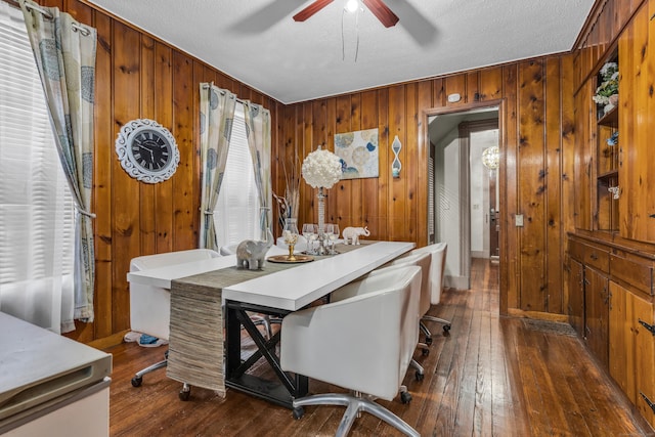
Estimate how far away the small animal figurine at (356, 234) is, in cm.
309.2
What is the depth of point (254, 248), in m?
1.881
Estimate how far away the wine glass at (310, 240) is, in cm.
252.5
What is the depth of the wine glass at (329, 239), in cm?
248.0
